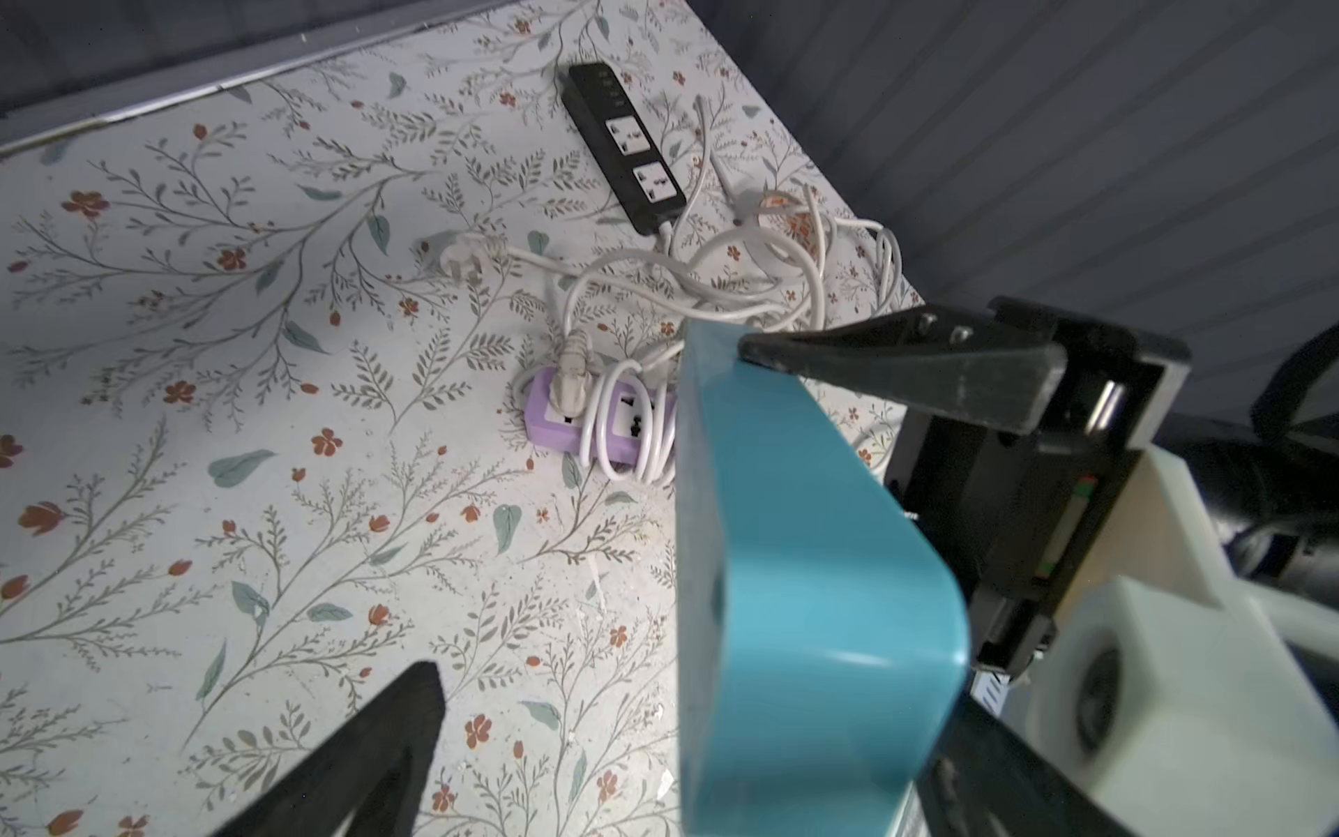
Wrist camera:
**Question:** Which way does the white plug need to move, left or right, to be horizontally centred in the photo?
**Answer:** Right

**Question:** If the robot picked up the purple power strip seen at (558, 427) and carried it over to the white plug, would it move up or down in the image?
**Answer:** Up

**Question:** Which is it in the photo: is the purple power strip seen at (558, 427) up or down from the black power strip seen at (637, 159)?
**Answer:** Down

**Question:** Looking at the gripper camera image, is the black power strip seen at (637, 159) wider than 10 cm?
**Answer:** No

